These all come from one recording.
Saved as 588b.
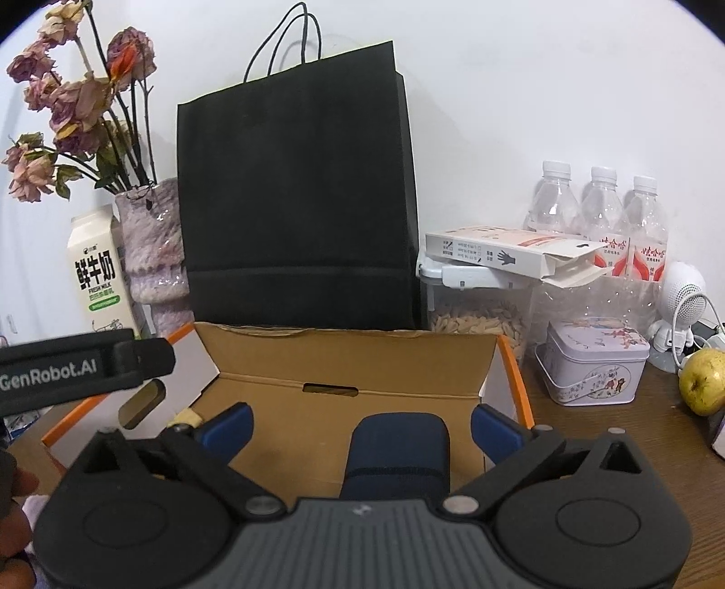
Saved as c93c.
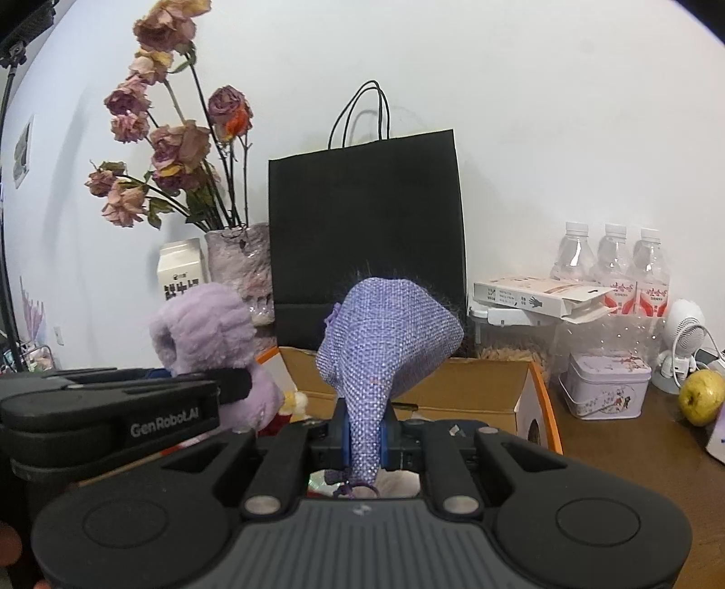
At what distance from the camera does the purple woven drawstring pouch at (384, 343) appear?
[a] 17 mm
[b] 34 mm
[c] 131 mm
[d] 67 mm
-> c
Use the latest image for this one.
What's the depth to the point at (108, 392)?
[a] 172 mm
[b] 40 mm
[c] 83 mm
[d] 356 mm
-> c
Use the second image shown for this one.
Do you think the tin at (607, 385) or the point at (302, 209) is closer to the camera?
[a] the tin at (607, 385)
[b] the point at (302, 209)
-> a
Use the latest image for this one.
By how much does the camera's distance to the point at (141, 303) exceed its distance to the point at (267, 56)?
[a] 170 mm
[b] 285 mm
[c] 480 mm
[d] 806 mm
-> b
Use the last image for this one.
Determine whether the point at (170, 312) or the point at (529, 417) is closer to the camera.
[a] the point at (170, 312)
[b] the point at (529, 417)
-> a
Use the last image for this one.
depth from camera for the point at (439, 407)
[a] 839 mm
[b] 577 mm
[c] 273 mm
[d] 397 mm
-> d
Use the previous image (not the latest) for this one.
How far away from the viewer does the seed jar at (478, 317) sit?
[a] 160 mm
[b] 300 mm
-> b
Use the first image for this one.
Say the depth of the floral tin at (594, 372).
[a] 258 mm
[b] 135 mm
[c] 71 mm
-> a
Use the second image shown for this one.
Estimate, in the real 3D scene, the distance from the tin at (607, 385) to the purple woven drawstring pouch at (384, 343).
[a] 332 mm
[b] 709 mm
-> a
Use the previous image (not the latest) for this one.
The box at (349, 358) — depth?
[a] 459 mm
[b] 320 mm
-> b
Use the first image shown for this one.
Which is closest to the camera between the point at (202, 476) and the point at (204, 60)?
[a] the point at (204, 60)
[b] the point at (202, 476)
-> b
